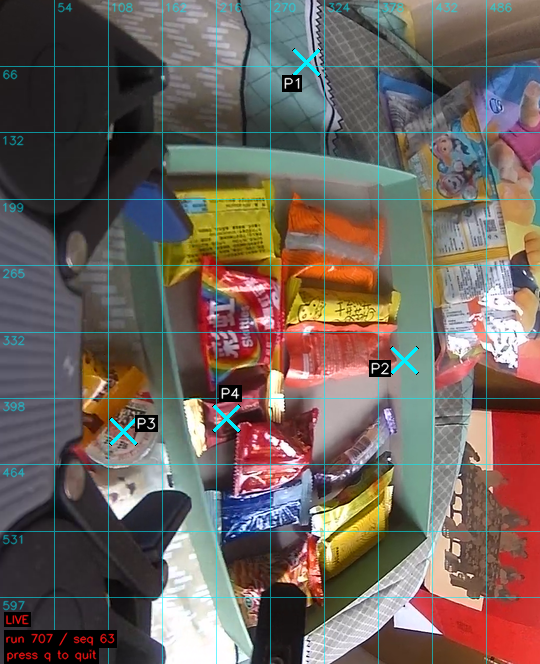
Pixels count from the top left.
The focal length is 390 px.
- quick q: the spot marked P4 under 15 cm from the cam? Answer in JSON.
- {"answer": false}
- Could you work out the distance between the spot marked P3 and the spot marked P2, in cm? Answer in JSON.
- {"answer_cm": 26.1}
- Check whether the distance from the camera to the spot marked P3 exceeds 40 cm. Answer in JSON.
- {"answer": false}
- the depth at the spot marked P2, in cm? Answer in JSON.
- {"answer_cm": 35.7}
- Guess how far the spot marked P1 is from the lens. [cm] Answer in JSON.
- {"answer_cm": 30.4}
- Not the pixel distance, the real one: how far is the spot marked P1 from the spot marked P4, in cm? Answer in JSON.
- {"answer_cm": 32.5}
